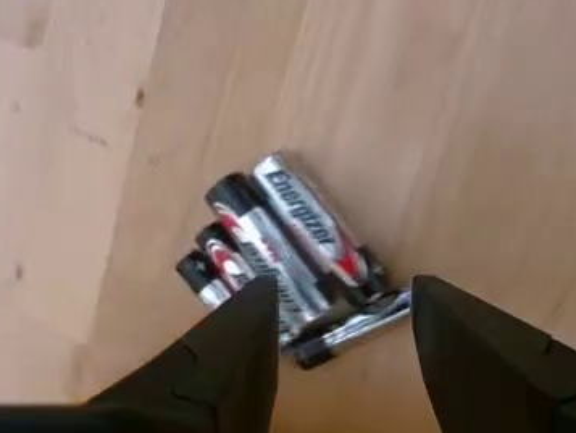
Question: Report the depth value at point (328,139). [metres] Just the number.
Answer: 0.153

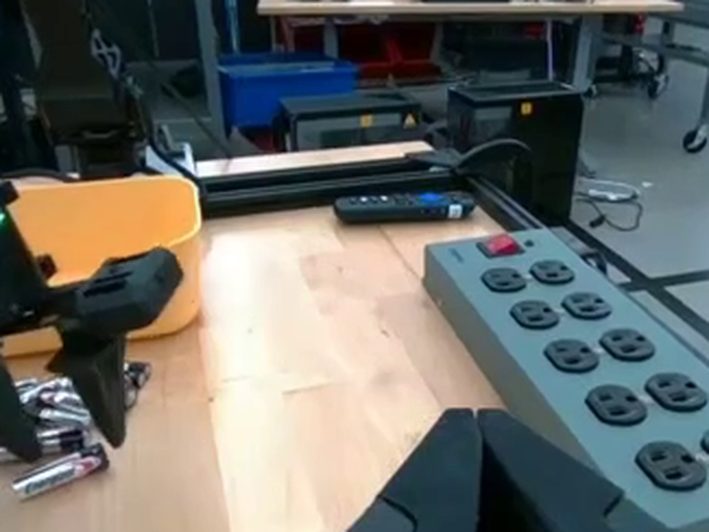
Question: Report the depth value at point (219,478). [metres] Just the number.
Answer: 0.392

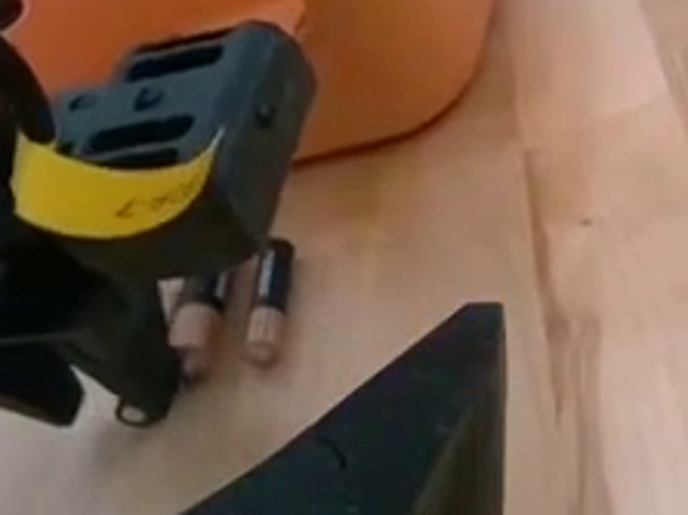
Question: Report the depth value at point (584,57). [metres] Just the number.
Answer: 0.311

